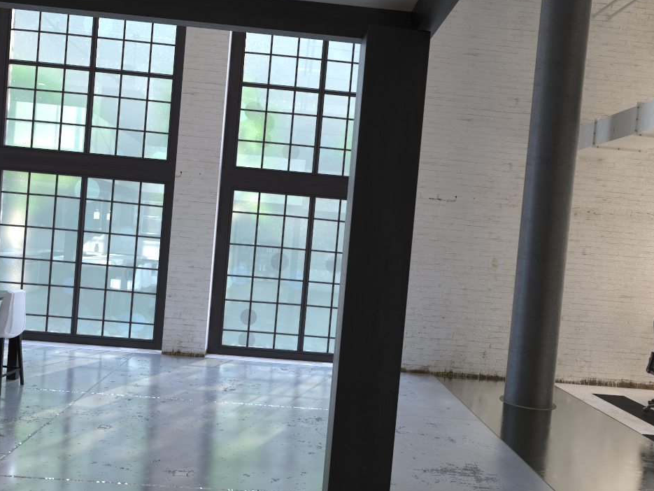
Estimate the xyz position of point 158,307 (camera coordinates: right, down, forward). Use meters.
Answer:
(-2.23, 0.82, 8.16)

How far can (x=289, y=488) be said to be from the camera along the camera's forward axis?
4047mm

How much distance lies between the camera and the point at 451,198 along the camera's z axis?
813 centimetres

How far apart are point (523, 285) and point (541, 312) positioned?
1.17 feet

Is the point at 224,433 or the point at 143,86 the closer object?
the point at 224,433

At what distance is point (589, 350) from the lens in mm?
8285

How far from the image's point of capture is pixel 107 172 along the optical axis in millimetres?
8092

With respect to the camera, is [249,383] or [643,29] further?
[643,29]

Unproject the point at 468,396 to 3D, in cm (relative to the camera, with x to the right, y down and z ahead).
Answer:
(162, 172, 708)

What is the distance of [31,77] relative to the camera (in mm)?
8066

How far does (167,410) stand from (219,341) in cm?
272

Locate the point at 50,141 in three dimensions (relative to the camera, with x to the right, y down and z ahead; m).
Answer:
(-3.63, -1.36, 8.10)

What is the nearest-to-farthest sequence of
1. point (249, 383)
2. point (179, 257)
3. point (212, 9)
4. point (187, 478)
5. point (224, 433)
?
point (212, 9) → point (187, 478) → point (224, 433) → point (249, 383) → point (179, 257)

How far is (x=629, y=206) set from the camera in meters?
8.28

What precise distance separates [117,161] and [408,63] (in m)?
7.20

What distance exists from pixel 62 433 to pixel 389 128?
4190 mm

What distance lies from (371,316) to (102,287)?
288 inches

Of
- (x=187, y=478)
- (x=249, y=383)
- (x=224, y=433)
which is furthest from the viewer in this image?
(x=249, y=383)

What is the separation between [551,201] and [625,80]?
270cm

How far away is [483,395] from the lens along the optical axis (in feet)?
23.6

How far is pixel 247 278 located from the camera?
8294mm

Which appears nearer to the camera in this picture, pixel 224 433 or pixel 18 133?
pixel 224 433

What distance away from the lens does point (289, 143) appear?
27.2 feet
